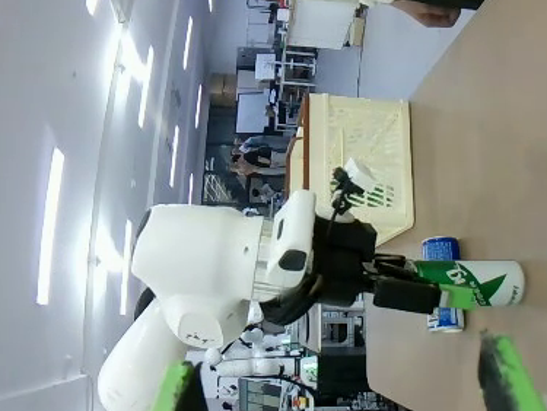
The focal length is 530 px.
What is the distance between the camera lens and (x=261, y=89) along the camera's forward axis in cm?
489.7

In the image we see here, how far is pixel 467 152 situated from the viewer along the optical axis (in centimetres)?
71.7

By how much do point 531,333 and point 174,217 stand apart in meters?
0.405

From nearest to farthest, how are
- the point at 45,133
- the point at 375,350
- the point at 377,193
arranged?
the point at 377,193 → the point at 375,350 → the point at 45,133

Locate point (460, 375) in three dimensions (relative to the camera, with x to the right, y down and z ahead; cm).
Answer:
(26.4, 24.7, 69.2)

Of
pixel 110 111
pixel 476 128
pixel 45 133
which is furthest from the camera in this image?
pixel 110 111

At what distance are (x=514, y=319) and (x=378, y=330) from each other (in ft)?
1.990

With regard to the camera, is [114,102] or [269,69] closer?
[114,102]

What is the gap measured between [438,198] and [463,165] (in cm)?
10.3

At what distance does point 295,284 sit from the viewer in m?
0.493

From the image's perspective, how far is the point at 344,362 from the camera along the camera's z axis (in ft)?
8.607

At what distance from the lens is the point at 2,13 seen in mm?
2335

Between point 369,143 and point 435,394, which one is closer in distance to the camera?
point 435,394

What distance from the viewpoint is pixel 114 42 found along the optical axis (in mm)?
4000

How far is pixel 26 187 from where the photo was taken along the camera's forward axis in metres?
2.813

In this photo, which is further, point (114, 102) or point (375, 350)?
point (114, 102)

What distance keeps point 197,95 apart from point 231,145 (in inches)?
22.87

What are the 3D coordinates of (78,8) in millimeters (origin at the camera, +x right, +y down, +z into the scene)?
(-1370, -1333, 3251)

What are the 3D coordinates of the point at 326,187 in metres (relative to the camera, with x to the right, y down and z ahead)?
(0.093, -0.033, 0.929)

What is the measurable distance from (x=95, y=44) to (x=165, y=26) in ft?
4.420

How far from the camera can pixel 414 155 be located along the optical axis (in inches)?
37.52

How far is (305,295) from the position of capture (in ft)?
1.656

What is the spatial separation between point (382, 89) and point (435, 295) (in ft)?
10.423
